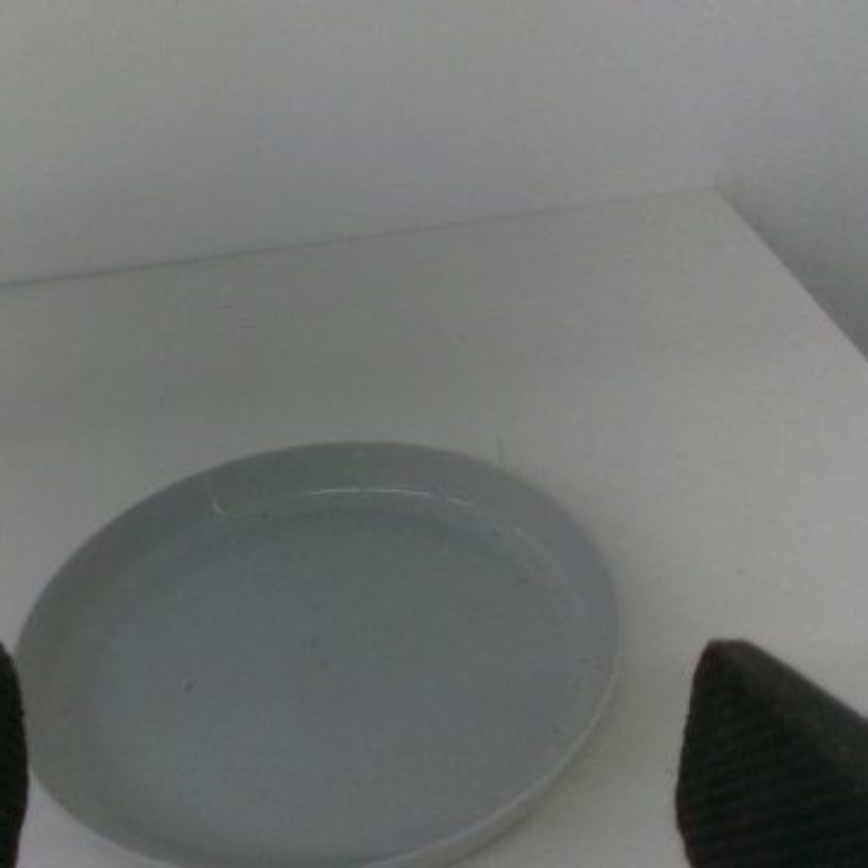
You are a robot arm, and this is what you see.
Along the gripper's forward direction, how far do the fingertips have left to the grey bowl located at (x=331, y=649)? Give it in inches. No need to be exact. 8 inches
